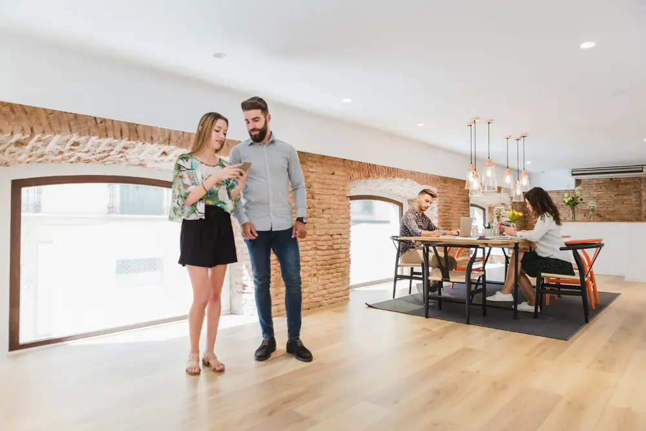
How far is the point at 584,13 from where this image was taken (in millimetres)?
2570

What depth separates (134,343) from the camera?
3.36 metres

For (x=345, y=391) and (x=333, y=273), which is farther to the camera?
(x=333, y=273)

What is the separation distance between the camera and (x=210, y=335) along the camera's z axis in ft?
8.61

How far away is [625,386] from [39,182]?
14.1 ft

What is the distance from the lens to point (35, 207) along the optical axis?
11.5 feet

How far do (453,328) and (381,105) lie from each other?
2.40 metres

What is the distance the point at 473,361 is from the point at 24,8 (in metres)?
3.43

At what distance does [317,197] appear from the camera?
4.92 metres

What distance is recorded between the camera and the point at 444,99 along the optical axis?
14.4 feet

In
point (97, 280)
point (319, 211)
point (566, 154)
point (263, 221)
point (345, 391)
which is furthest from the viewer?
point (566, 154)

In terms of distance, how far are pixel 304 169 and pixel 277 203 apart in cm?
208

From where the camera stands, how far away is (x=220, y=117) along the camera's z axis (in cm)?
250

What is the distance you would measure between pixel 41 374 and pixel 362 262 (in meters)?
4.98

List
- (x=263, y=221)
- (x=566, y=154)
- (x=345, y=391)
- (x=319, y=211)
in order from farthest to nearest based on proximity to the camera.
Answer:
(x=566, y=154)
(x=319, y=211)
(x=263, y=221)
(x=345, y=391)

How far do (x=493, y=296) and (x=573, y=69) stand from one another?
2296 mm

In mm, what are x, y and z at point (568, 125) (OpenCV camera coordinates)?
(3152, -1160, 5496)

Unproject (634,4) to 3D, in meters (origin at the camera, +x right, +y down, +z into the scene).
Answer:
(1.79, -1.21, 2.46)

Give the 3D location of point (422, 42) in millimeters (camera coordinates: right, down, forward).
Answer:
(694, -1207, 3000)

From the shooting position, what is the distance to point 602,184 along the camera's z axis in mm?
10266

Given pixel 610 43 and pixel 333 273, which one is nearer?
pixel 610 43

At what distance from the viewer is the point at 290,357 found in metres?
2.86
